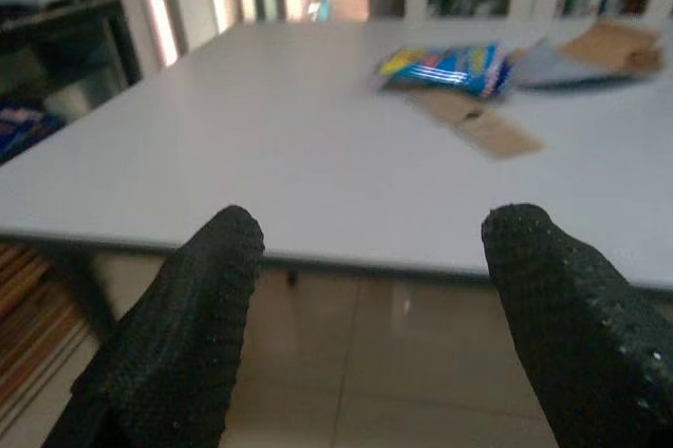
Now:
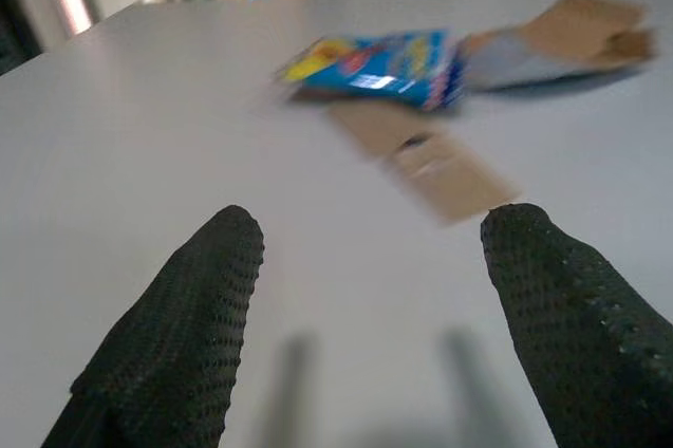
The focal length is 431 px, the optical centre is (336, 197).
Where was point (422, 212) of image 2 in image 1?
[480, 154]
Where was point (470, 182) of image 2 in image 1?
[513, 140]
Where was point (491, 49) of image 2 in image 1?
[533, 55]
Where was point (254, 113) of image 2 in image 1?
[353, 97]
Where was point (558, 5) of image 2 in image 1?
[590, 31]
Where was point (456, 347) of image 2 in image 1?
hidden
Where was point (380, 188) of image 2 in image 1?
[450, 141]
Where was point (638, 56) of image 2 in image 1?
[651, 67]
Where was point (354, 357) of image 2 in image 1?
[440, 216]
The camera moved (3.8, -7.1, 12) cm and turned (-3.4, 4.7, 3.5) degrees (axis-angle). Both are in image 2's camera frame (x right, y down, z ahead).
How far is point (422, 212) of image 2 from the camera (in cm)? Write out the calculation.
In image 1: (480, 154)
Lens distortion: small
Without the rotation = (480, 154) rotated by (3.4, -4.7, -3.5) degrees = (439, 122)
Parallax in y = 122 − 212 = -90 px
Pixels from centre = 122 − 197 = -75 px
Depth = (focal length × move down − pixels from centre × move ahead) ÷ parallax = (431 × (-7.1) − (-75) × 12) ÷ (-90) = (-3060.1 − (-900)) ÷ (-90) = -2160.1 ÷ (-90) = 24.0 cm
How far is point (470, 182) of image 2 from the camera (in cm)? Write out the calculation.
In image 1: (513, 140)
Lens distortion: small
Without the rotation = (513, 140) rotated by (3.4, -4.7, -3.5) degrees = (470, 106)
Parallax in y = 106 − 182 = -76 px
Pixels from centre = 106 − 197 = -91 px
Depth = (focal length × move down − pixels from centre × move ahead) ÷ parallax = (431 × (-7.1) − (-91) × 12) ÷ (-76) = (-3060.1 − (-1092)) ÷ (-76) = -1968.1 ÷ (-76) = 25.9 cm
